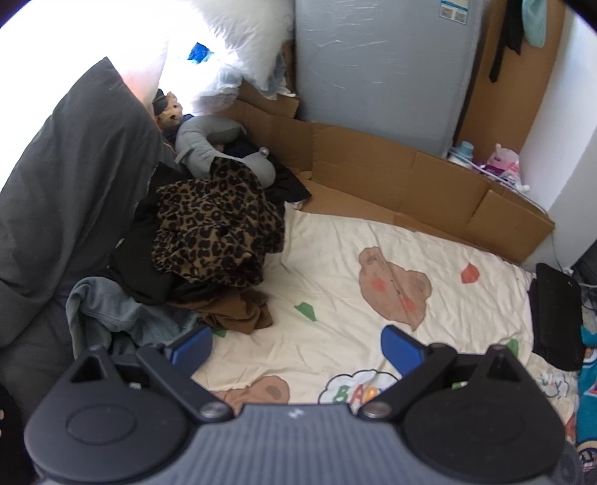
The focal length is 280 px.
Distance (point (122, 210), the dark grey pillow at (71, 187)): 138 mm
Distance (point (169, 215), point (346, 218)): 460 mm
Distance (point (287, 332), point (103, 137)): 548 mm
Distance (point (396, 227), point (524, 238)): 382 mm
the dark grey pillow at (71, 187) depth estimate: 375 mm
